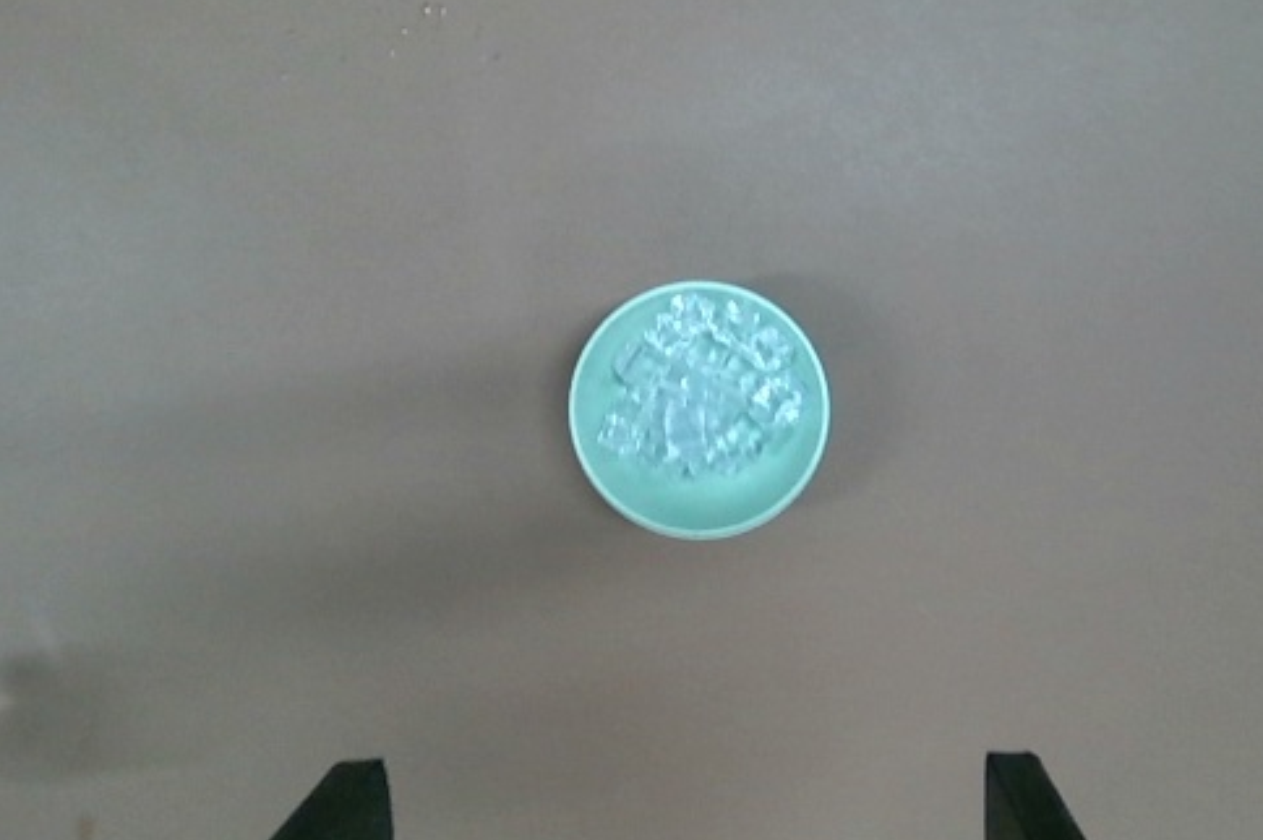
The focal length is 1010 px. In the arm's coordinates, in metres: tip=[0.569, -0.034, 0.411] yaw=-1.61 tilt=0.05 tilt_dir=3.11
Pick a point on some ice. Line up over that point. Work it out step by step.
Ice: at (692, 387)
Going straight down, the gripper lands at: (727, 400)
Error right in the picture: about -0.018 m
Error up in the picture: about 0.007 m
Picture right, in the arm's axes = (cos(yaw), sin(yaw)) = (cos(-1.61), sin(-1.61)) = (-0.039, -0.999)
Picture up, in the arm's axes = (-sin(yaw), cos(yaw)) = (0.999, -0.039)
Move = error right * picture right + error up * picture up = -0.018 * (-0.039, -0.999) + 0.007 * (0.999, -0.039) = (0.008, 0.018) m
Goal = tip + move = (0.569, -0.034) + (0.008, 0.018) = (0.577, -0.016) m
Length of the move = sqrt(0.008^2 + 0.018^2) = 0.01970 m
Lined up already (within 0.02 m)? 0.01970 < 0.02, so yes
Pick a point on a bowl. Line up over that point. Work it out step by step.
Bowl: at (700, 517)
Going straight down, the gripper lands at: (727, 400)
Error right in the picture: about -0.016 m
Error up in the picture: about -0.062 m
Picture right, in the arm's axes = (cos(yaw), sin(yaw)) = (cos(-1.61), sin(-1.61)) = (-0.039, -0.999)
Picture up, in the arm's axes = (-sin(yaw), cos(yaw)) = (0.999, -0.039)
Move = error right * picture right + error up * picture up = -0.016 * (-0.039, -0.999) + (-0.062) * (0.999, -0.039) = (-0.061, 0.018) m
Goal = tip + move = (0.569, -0.034) + (-0.061, 0.018) = (0.508, -0.016) m
Length of the move = sqrt((-0.061)^2 + 0.018^2) = 0.064 m
Lined up already (within 0.02 m)? 0.064 >= 0.02, so no
